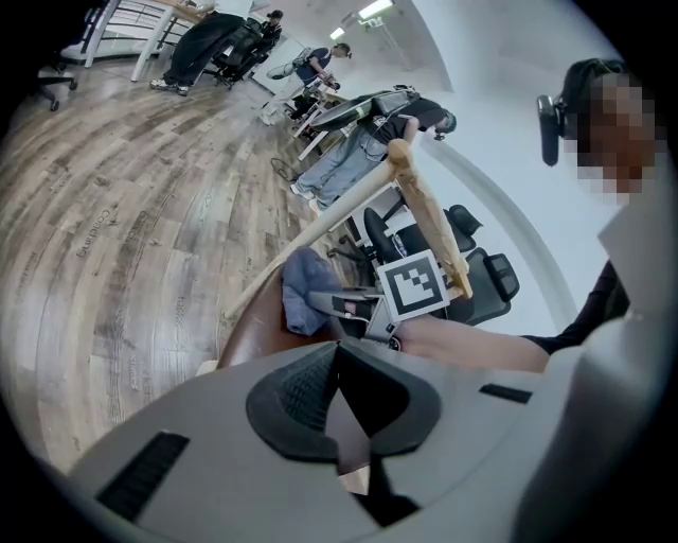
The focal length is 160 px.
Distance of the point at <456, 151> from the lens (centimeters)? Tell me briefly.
The camera sees the point at <456, 151> at a depth of 116.2 cm.
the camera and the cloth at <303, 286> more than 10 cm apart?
Yep
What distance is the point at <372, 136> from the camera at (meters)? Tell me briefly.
The point at <372, 136> sits 0.950 m from the camera.
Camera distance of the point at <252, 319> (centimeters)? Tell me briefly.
The depth of the point at <252, 319> is 18.8 cm.
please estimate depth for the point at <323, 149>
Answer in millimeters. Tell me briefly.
The z-distance from the camera to the point at <323, 149> is 3016 mm.
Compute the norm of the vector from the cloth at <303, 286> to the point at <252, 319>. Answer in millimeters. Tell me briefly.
Going straight from the cloth at <303, 286> to the point at <252, 319> covers 94 mm.
